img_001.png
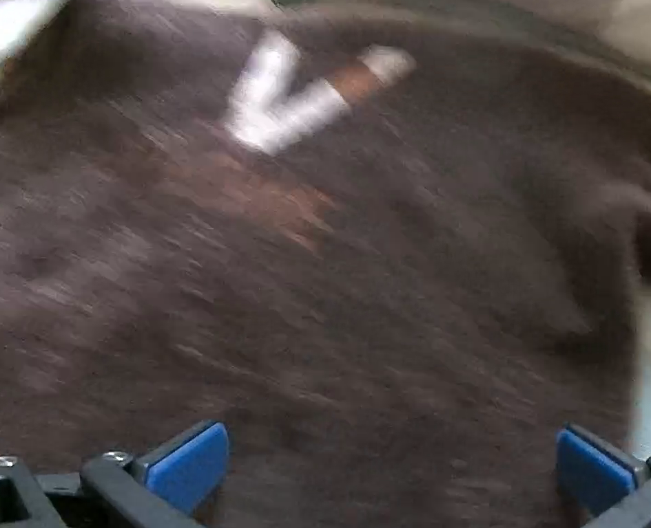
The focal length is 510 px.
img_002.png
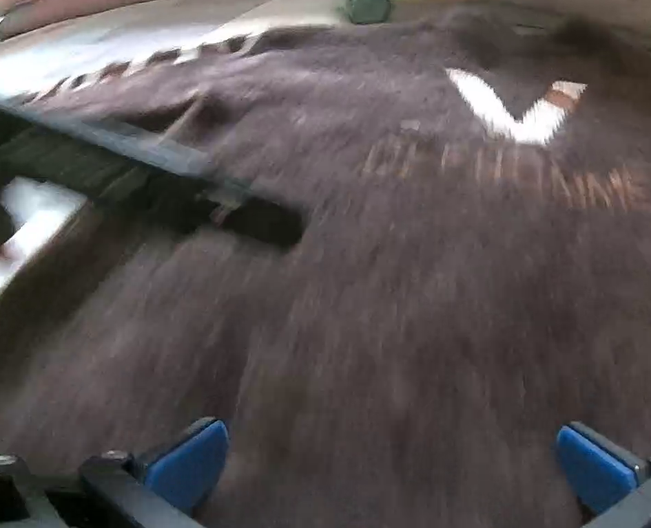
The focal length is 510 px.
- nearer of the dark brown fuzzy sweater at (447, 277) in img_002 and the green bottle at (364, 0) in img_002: The dark brown fuzzy sweater.
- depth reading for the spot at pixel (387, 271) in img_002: 0.181 m.
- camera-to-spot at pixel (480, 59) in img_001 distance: 0.314 m.
